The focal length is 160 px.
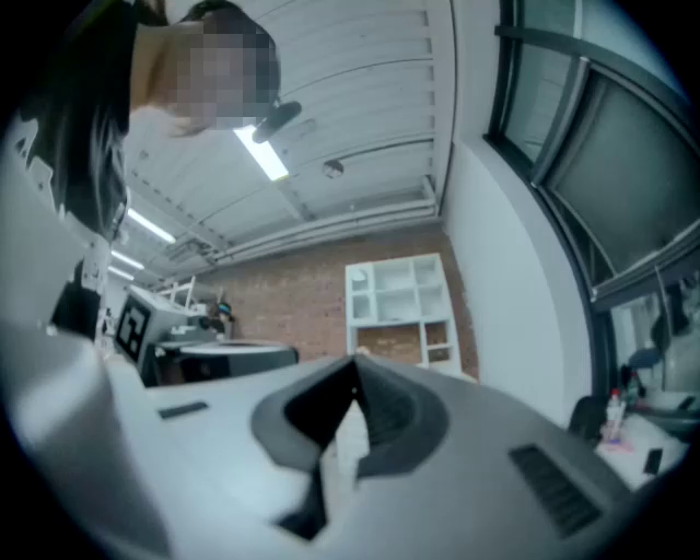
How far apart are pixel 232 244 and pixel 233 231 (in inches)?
18.96

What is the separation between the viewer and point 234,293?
8.546ft

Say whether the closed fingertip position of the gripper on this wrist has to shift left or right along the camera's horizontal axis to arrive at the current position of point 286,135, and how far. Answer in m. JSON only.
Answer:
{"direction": "left", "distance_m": 0.679}

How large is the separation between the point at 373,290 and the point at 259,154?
164.6cm

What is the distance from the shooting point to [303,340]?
197.5 centimetres

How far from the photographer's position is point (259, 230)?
258.6 cm

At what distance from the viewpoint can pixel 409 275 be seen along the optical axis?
183.4 centimetres

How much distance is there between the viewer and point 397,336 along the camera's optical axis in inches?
67.14

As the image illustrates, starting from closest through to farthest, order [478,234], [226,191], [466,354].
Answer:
[478,234] → [466,354] → [226,191]

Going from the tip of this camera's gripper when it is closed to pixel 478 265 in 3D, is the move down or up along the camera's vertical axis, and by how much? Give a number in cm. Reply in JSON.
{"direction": "up", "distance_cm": 14.9}

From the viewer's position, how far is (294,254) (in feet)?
8.258

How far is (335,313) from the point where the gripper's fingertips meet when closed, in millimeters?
1949

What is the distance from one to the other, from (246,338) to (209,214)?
209.4cm

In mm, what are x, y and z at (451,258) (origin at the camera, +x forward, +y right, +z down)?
(1846, 1183, -209)

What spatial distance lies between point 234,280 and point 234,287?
0.478 ft

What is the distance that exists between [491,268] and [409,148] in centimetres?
146.9

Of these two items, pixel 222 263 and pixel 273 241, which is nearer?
pixel 273 241

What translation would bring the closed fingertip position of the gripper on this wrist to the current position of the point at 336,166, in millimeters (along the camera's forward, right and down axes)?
(1193, -161, -1026)

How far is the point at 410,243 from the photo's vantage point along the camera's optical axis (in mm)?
2067

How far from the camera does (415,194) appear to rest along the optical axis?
6.832ft

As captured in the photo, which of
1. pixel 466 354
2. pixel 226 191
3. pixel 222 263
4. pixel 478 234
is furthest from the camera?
pixel 222 263

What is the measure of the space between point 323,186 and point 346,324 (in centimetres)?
175.5

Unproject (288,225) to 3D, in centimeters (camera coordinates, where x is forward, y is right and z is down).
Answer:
(255.0, -111.5, -83.0)

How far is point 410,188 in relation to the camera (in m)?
1.992

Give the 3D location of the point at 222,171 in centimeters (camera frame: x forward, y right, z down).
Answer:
(146.2, -161.1, -127.1)

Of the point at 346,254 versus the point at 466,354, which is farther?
the point at 346,254

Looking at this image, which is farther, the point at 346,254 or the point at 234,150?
the point at 346,254
